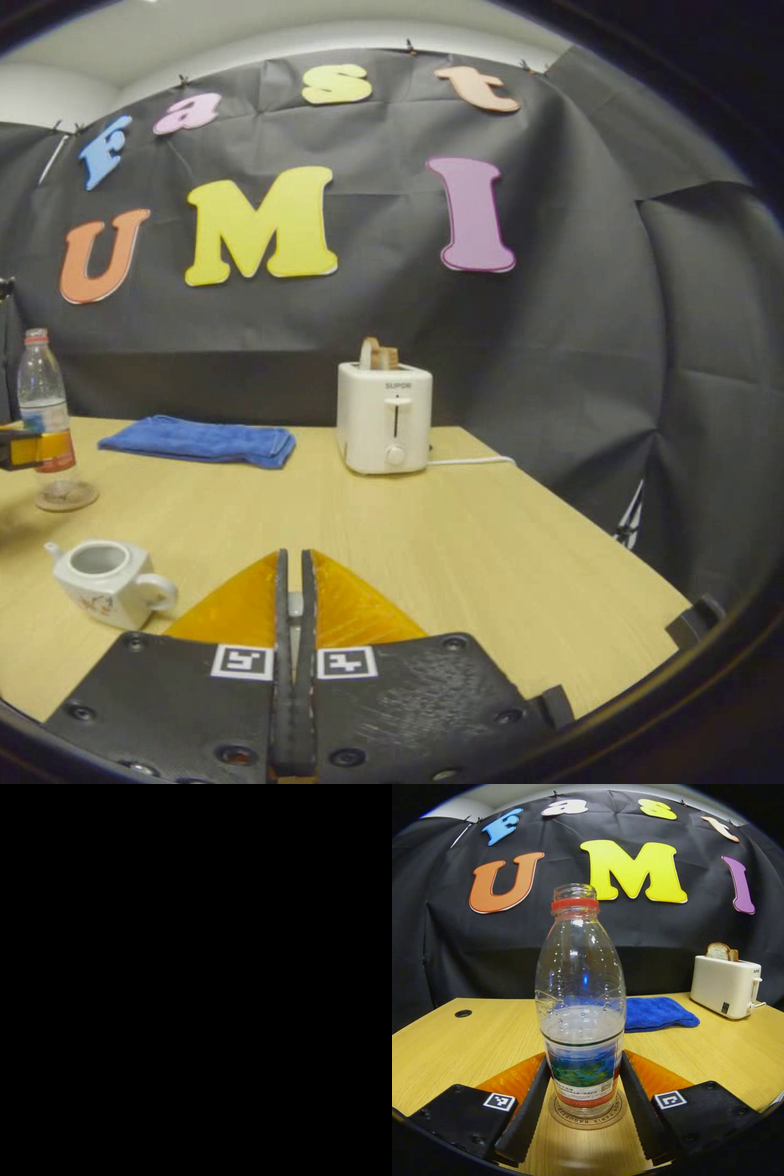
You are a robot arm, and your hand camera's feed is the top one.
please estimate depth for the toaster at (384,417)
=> 0.482 meters
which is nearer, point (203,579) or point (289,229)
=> point (203,579)
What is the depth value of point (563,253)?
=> 0.620 meters
